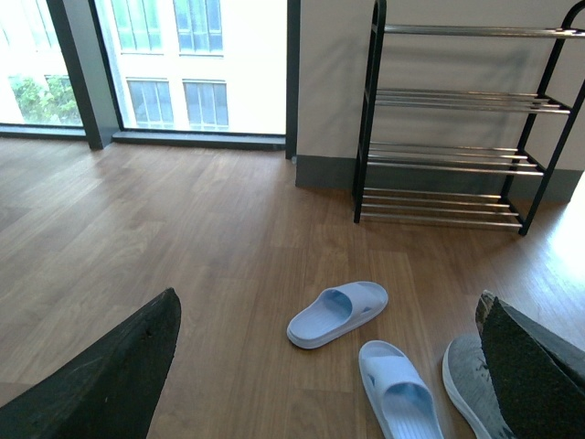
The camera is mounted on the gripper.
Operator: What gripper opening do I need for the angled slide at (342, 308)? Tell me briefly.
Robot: The span of the angled slide at (342, 308) from edge to edge is 0.095 meters.
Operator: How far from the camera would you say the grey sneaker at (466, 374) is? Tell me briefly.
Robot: The distance between the lens and the grey sneaker at (466, 374) is 0.625 meters.
